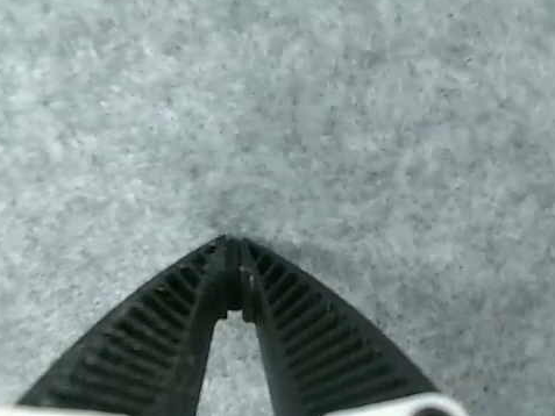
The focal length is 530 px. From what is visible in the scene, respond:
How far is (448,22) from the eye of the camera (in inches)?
4.33

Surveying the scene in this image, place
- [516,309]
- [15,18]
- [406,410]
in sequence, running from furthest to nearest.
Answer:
[516,309] > [15,18] > [406,410]

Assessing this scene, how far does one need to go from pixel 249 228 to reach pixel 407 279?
40 millimetres

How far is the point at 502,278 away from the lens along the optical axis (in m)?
0.13

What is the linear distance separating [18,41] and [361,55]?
71 mm

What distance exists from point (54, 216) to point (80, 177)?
1.1cm

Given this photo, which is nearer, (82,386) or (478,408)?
(82,386)

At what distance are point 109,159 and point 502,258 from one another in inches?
3.67

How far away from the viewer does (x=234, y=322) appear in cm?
12.8

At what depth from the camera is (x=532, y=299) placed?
0.428ft

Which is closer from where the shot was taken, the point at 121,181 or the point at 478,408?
the point at 121,181

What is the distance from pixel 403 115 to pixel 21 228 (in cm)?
8.8

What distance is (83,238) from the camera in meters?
0.12

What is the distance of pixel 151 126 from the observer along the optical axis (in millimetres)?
113

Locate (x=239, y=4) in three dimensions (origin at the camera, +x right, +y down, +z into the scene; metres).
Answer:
(-0.008, -0.042, 0.107)

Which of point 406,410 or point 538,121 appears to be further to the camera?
point 538,121

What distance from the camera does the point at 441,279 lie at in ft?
0.42

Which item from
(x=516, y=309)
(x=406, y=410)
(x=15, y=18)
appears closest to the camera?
(x=406, y=410)

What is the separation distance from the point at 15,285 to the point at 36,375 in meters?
0.02

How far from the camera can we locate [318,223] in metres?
0.12

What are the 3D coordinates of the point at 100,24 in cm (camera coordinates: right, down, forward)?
(-3.6, -3.8, 10.7)

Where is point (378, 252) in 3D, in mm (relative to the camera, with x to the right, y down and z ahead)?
(24, 10, 124)

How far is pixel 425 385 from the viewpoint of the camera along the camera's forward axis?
0.284 feet
